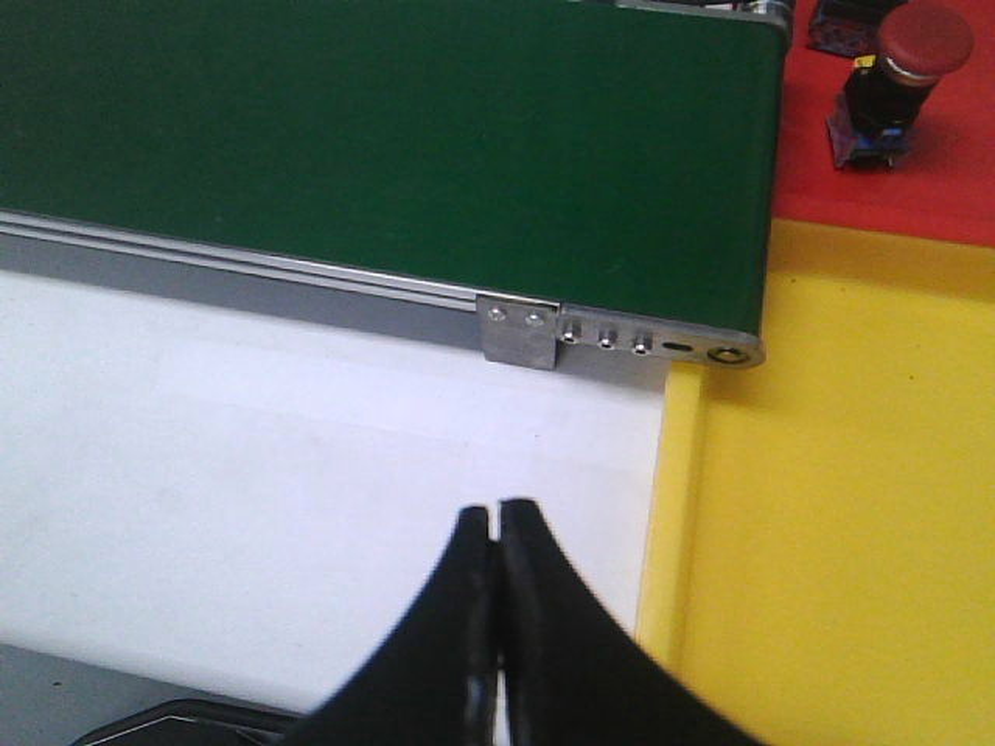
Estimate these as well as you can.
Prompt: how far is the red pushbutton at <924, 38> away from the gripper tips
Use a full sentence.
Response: The red pushbutton at <924, 38> sits 30.8 centimeters from the gripper's fingertips.

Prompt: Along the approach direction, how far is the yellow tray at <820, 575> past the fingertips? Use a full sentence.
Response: Only counting the approach direction, the yellow tray at <820, 575> is forward of the fingertip plane by 16.4 centimeters.

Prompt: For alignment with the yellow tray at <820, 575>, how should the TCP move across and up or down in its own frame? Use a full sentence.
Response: In the gripper's own frame, pointing the fingers straight at the yellow tray at <820, 575> calls for a shift of 13.2 centimeters to the right and 12.5 centimeters down.

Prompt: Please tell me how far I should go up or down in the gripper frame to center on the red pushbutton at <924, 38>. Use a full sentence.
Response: In the gripper's frame, the vertical correction needed to align with the red pushbutton at <924, 38> is 8.3 centimeters up.

